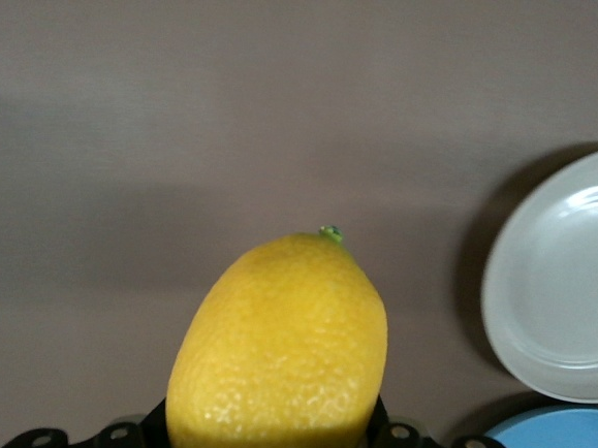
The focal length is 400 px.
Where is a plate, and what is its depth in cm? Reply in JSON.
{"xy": [555, 296], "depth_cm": 30.2}
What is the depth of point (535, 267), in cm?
29.6
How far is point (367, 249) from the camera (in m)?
0.297
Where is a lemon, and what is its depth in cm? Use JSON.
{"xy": [275, 381], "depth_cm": 10.1}
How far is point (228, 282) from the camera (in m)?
0.120
